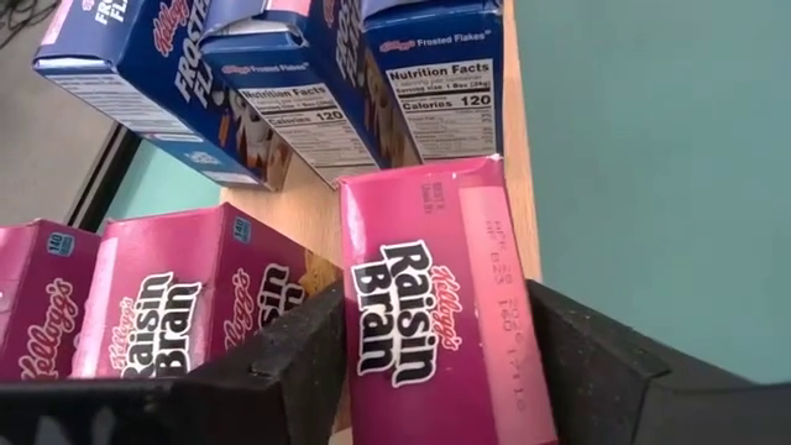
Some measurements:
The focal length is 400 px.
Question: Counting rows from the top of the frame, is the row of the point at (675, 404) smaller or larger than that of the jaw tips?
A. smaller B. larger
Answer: B

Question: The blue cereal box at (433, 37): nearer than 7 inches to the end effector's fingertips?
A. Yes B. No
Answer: A

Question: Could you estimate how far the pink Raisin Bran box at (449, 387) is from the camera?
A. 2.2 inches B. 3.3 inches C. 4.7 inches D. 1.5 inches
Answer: B

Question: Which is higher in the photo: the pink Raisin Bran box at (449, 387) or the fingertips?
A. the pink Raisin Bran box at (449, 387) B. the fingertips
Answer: B

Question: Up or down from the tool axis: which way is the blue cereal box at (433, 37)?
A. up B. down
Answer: A

